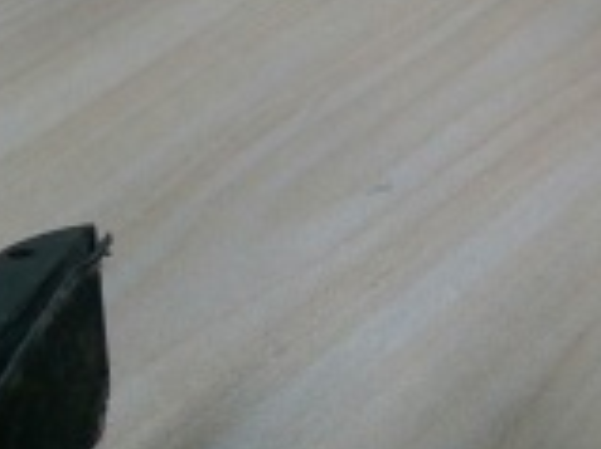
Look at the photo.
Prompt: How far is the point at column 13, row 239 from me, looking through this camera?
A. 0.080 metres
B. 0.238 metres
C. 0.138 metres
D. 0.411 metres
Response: C. 0.138 metres

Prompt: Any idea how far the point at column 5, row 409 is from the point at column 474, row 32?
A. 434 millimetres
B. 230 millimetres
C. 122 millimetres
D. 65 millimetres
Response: C. 122 millimetres

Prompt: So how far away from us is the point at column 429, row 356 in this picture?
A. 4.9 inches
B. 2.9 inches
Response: A. 4.9 inches

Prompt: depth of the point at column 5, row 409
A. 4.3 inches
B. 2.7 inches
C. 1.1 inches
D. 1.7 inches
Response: B. 2.7 inches

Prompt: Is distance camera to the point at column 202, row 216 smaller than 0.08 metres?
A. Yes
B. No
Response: B. No

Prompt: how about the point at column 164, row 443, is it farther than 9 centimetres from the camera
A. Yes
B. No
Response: A. Yes

